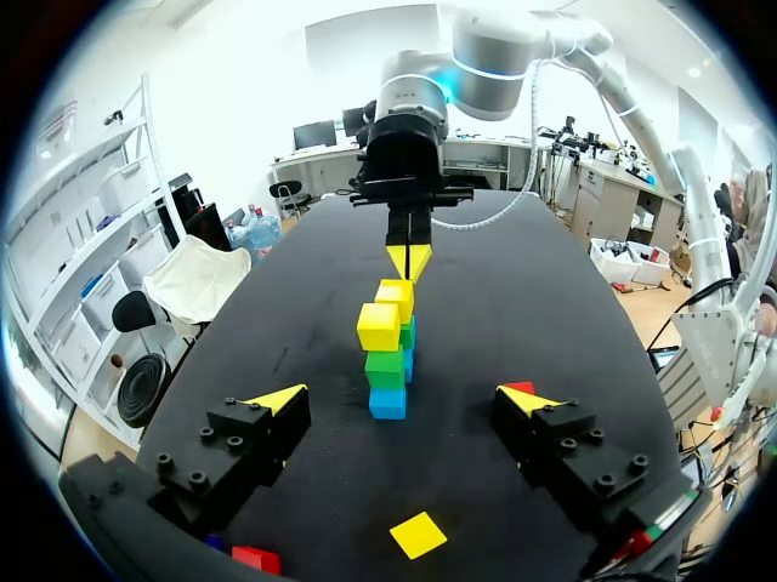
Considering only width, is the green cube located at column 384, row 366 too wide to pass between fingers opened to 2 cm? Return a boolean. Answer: True
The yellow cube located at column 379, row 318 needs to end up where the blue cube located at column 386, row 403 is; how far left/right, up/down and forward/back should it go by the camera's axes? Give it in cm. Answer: right by 0.5, down by 7.5, back by 0.0
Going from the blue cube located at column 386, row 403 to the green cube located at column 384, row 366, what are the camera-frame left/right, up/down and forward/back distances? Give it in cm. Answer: left by 0.1, up by 3.5, back by 0.3
